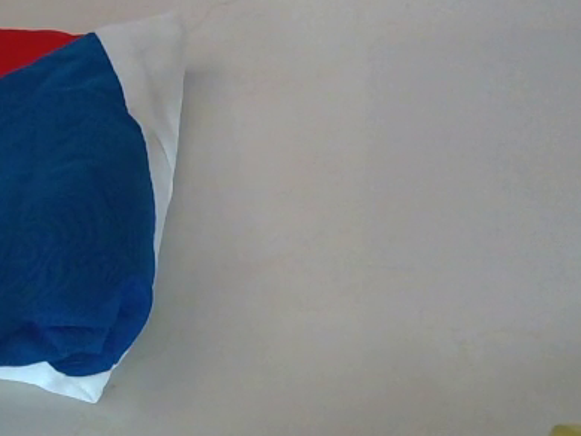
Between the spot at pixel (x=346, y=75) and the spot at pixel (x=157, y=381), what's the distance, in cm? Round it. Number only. 15
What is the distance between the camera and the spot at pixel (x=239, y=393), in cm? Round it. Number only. 17
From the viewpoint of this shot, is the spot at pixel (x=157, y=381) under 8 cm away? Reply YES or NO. NO
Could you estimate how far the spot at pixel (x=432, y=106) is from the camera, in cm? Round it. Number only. 24
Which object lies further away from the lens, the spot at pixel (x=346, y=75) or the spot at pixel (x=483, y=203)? spot at pixel (x=346, y=75)
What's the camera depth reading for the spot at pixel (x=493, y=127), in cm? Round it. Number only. 23
